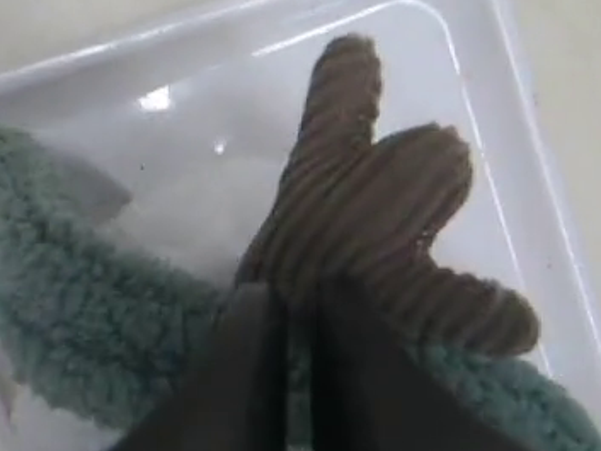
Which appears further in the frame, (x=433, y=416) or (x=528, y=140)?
(x=528, y=140)

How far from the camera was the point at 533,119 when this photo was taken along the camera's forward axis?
27.8 cm

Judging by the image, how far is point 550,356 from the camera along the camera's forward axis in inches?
11.63

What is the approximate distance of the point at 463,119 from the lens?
0.277 meters

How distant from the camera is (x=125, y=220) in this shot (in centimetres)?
26.5

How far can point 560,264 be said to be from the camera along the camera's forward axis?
0.288 meters

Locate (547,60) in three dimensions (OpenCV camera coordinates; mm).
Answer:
(82, -55, 279)

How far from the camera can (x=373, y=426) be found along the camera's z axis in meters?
0.080

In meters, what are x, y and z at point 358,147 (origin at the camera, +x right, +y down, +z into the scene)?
(0.009, -0.013, 0.136)

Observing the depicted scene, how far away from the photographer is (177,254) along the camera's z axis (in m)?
0.269

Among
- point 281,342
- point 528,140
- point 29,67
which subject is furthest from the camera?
point 528,140

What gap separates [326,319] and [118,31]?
6.95 inches

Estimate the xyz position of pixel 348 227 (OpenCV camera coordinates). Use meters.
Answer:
(0.007, 0.000, 0.132)

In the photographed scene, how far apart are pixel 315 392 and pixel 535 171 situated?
0.604 ft

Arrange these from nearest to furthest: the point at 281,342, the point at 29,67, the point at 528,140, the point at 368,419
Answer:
1. the point at 368,419
2. the point at 281,342
3. the point at 29,67
4. the point at 528,140

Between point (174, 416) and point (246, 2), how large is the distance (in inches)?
7.78

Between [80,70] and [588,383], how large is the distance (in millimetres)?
199

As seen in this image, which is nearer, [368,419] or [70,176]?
[368,419]

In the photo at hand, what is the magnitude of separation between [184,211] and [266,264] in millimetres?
136

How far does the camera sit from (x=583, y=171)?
288mm

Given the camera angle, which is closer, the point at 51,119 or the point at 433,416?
the point at 433,416

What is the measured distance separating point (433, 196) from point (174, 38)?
14.8 centimetres

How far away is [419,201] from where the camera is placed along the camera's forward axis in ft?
0.438
